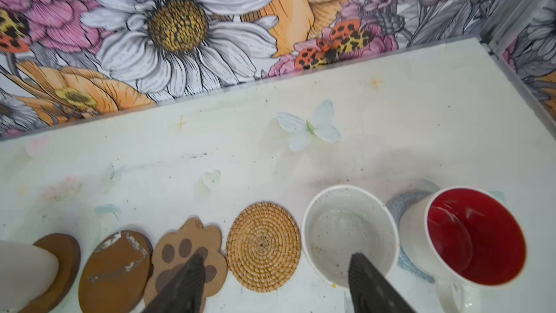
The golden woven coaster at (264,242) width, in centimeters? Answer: That'd be about 10.5 cm.
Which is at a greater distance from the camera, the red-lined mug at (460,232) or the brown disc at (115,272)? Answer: The brown disc is further away.
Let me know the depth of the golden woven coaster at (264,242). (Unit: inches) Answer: About 12.0 in from the camera.
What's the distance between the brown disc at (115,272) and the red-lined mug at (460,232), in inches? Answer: My estimate is 18.4 in.
